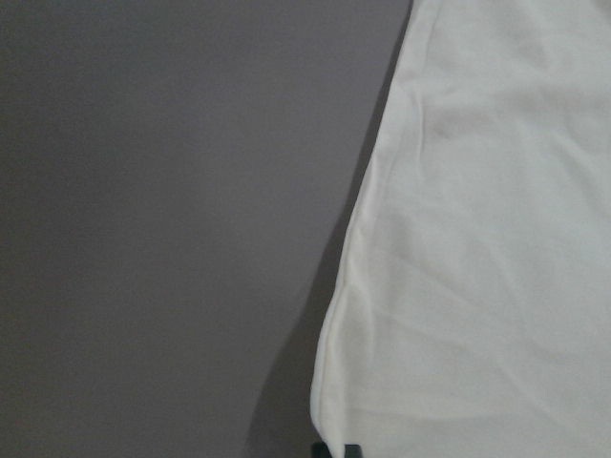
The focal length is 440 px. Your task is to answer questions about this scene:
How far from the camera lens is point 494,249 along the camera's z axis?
18.3 centimetres

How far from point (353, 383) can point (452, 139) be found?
0.355ft

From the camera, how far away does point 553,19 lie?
7.69 inches

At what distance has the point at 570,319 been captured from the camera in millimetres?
181

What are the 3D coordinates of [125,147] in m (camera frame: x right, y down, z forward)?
(-0.074, -0.035, 0.182)

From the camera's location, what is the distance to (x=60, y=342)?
0.17 metres

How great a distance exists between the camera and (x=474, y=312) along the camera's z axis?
180 millimetres

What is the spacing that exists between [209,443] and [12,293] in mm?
97

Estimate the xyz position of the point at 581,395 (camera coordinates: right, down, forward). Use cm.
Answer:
(11.1, 6.6, 17.8)

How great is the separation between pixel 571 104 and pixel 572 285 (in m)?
0.08

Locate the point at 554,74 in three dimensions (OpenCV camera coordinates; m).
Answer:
(0.108, -0.068, 0.192)

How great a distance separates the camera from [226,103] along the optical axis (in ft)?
0.61

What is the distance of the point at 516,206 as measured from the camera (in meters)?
0.19

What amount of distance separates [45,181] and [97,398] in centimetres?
8.9

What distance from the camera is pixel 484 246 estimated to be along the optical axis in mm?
183

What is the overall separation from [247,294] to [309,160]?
0.06 metres

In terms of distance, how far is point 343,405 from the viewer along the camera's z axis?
173mm

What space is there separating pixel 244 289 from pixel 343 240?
0.04 m
